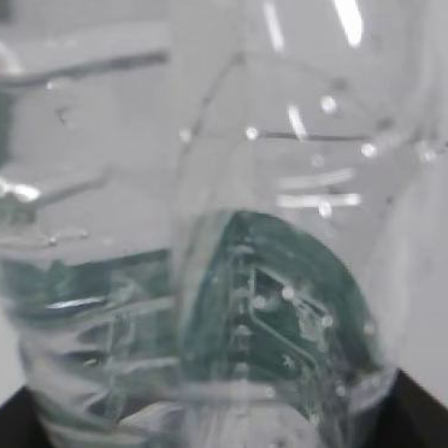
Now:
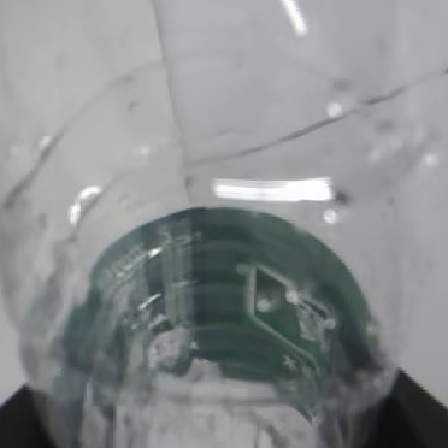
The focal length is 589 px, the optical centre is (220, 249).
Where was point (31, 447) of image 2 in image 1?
on the gripper
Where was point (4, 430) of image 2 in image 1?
on the gripper
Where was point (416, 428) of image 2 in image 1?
on the gripper
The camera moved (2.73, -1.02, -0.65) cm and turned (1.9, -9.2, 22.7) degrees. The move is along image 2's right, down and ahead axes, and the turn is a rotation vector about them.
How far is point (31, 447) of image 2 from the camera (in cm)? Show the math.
Match in image 1: it moves with the camera, so can't triangulate
Estimated depth ~ 8.0 cm
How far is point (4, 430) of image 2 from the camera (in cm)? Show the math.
Match in image 1: it moves with the camera, so can't triangulate
Estimated depth ~ 8.3 cm
